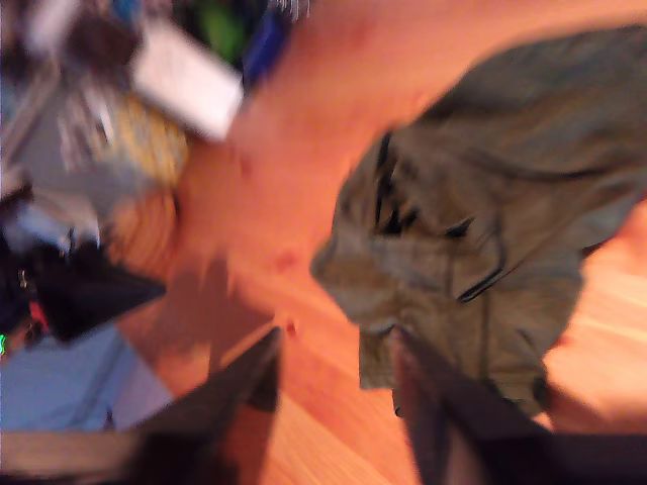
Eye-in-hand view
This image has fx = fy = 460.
Q1. Please identify which of the point at [477, 190] and the point at [578, 415] is nearest the camera.
A1. The point at [578, 415]

Q2. Is the point at [627, 32] nearer to the camera than the point at [446, 431], or the other way round?
A2. The point at [446, 431]

Q3. Give me the depth of the point at [269, 345]. Round it.
A3. 11 centimeters

Q4. whats closer to the camera the point at [161, 243] or the point at [335, 429]
A4. The point at [335, 429]

Q5. What's the distance between the point at [161, 243] and the point at [578, 415]? Round it.
A5. 62 centimeters

Q6. Work out how far the point at [627, 32] is from the point at [269, 345]. Round it.
A6. 34 centimeters

